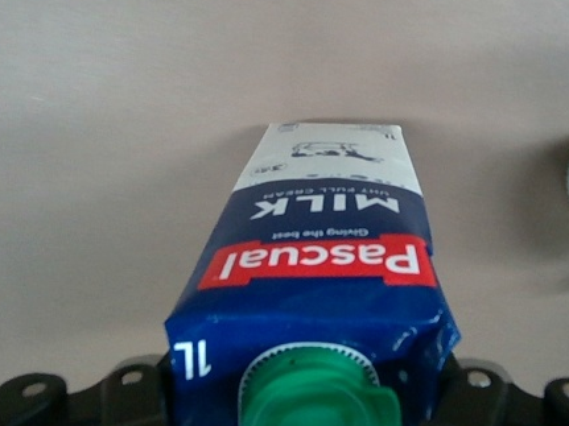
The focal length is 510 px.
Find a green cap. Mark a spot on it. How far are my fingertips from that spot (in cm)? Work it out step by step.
Where the fingertips would meet: at (316, 347), depth: about 16.4 cm
Green cap: at (318, 413), depth: about 10.6 cm
Ahead = object depth - fingertip depth = 10.6 - 16.4 = -5.8 cm
Right of the fingertips: about 0.4 cm
Down from the fingertips: about -0.8 cm
Total distance = sqrt(ahead^2 + right^2 + down^2) = sqrt((-5.8)^2 + 0.4^2 + (-0.8)^2) = 5.9 cm
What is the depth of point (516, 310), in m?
0.35
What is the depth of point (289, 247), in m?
0.14
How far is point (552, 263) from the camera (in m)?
0.35
